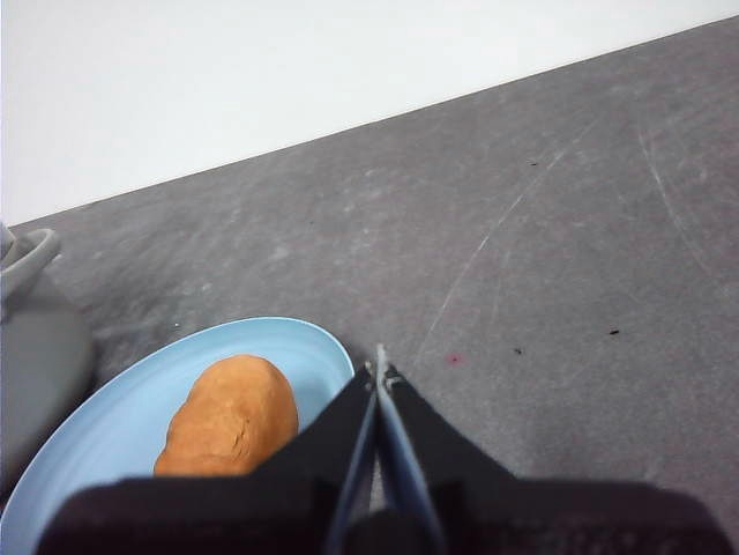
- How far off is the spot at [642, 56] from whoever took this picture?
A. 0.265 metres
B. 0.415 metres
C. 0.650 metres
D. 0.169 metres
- C. 0.650 metres
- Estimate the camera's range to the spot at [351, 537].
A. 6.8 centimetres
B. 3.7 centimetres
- A. 6.8 centimetres
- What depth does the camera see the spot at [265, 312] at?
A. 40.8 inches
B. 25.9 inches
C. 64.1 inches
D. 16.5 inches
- D. 16.5 inches
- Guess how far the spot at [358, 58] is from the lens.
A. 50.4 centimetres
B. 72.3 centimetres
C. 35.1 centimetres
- B. 72.3 centimetres
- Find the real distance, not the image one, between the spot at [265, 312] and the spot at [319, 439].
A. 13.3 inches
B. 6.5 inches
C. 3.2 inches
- A. 13.3 inches
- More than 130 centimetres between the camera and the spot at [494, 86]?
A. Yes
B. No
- B. No
